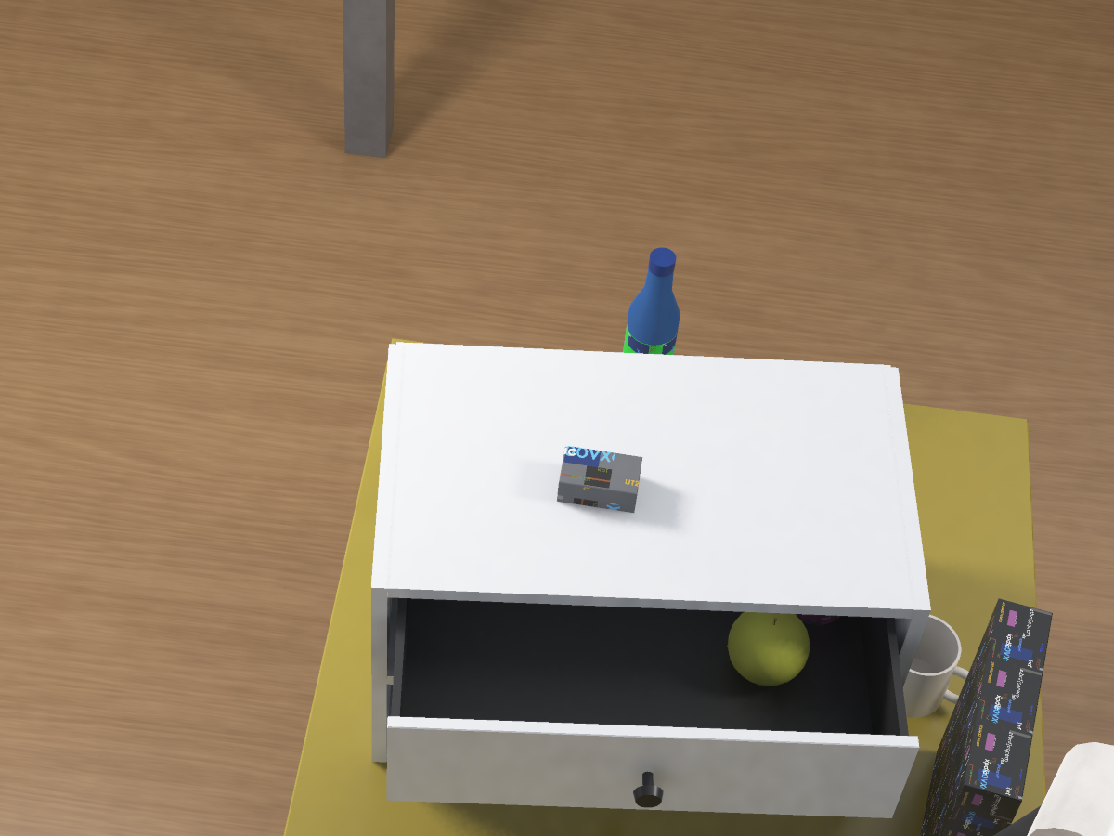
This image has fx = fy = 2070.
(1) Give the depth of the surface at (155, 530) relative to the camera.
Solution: 3.10 metres
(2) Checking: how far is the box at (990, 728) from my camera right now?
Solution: 1.89 metres
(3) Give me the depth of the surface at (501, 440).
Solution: 2.04 metres
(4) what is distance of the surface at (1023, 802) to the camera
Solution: 2.18 metres
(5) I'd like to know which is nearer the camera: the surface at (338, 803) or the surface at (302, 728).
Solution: the surface at (338, 803)
